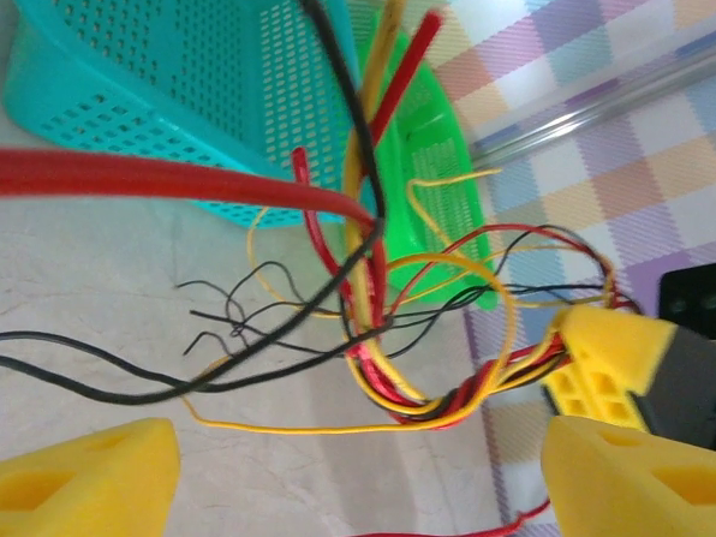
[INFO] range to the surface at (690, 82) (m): 0.771
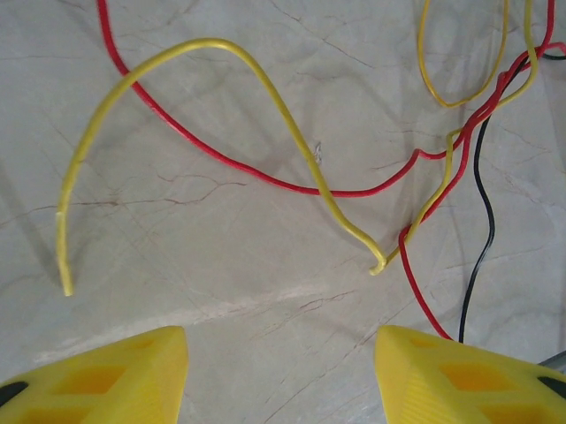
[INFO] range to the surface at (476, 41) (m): 0.198
